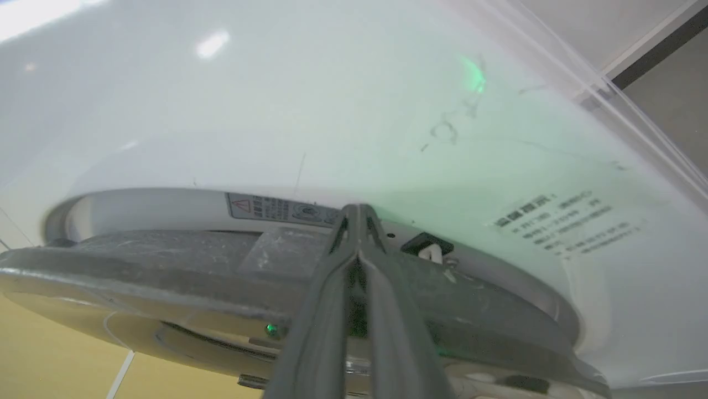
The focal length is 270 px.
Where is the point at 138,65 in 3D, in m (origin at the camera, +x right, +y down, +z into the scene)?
(-0.054, -0.033, 0.066)

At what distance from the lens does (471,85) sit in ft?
0.21

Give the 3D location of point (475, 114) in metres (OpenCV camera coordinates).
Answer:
(0.031, -0.021, 0.069)

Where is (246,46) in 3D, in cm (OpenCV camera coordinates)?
(-2.4, -3.5, 6.2)

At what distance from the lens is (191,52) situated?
6.4 centimetres

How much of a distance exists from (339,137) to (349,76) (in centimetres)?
1.8

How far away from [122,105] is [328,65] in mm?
63

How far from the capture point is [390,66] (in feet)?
0.20

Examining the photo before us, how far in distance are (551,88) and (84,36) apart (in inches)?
4.51

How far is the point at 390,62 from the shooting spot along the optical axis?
6.1 cm

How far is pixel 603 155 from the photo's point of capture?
7.6 cm

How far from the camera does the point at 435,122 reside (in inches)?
2.80

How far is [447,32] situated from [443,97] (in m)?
0.01

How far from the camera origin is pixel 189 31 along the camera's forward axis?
5.9 centimetres

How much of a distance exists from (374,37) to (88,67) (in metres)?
0.07

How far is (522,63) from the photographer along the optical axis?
61 mm

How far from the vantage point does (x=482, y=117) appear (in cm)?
6.9
